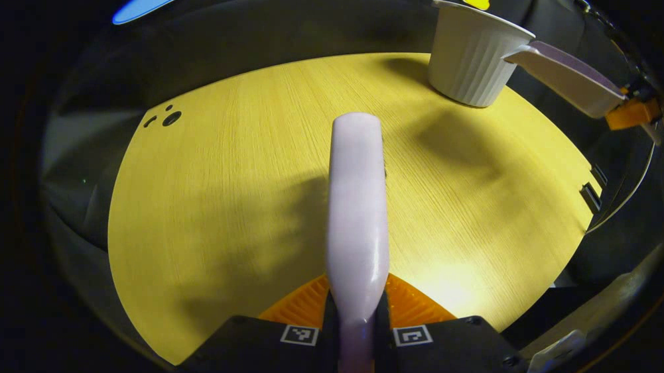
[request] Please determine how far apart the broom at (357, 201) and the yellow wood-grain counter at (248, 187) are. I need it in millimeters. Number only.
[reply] 188
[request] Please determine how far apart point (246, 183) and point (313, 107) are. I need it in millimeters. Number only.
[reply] 190
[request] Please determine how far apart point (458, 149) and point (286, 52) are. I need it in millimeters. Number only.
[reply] 462
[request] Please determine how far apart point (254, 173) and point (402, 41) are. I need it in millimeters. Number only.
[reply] 569
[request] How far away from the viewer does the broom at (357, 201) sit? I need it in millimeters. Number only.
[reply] 124
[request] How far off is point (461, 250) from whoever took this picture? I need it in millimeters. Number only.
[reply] 206
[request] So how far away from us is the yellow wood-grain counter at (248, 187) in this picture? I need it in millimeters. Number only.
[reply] 264
